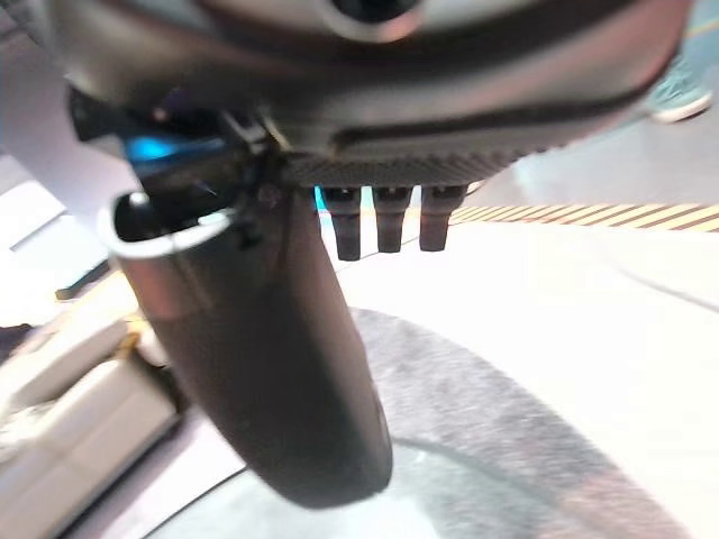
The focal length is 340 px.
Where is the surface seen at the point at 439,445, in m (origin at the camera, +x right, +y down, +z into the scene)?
(0.111, 0.224, 0.458)

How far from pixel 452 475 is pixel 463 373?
0.519ft

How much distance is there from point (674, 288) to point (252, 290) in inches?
21.01

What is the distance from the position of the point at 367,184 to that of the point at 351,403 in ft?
0.170

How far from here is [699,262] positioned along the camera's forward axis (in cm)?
41.2

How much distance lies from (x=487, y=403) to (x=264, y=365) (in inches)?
18.27

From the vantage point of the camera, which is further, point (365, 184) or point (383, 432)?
point (383, 432)

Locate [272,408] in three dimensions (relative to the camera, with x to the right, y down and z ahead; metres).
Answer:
(-0.019, 0.028, 0.074)

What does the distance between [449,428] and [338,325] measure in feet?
1.504

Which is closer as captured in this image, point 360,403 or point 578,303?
point 360,403

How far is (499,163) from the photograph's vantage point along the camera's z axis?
0.207ft

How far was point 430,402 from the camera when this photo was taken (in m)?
0.530

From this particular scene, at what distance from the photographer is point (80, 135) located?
2.04 inches

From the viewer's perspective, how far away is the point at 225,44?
0.040m

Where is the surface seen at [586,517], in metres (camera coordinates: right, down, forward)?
(0.204, 0.211, 0.299)

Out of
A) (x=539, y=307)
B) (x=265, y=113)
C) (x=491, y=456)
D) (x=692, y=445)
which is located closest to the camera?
(x=265, y=113)

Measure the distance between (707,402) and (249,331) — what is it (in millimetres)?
432

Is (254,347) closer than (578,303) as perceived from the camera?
Yes

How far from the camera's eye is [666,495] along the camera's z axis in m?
0.277

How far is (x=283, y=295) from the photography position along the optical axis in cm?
6.5

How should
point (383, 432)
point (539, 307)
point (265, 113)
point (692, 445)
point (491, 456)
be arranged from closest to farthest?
point (265, 113), point (383, 432), point (692, 445), point (491, 456), point (539, 307)

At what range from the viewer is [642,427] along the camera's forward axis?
0.326 meters

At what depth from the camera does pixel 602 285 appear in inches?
19.02
